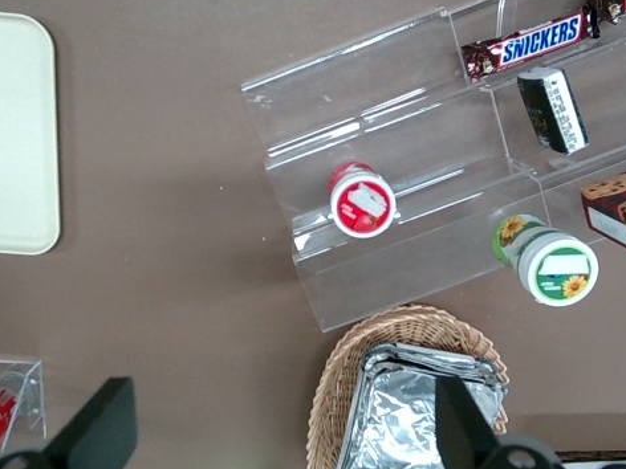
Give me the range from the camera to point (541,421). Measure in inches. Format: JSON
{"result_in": 27}
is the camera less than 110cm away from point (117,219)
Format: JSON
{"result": true}
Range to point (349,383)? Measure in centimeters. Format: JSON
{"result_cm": 64}
